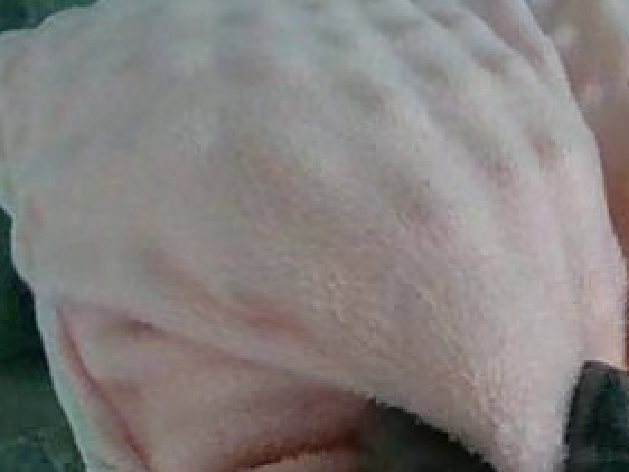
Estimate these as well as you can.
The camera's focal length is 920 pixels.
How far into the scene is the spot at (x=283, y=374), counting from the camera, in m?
Maybe 0.096 m.
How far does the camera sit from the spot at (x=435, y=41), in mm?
It's 133 mm away.
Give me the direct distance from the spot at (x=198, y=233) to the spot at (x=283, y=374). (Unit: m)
They're about 0.018 m apart.
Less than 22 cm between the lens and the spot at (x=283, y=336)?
yes
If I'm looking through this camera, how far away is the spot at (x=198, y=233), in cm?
Approximately 10.2 cm.
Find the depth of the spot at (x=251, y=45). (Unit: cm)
12.6 cm from the camera.
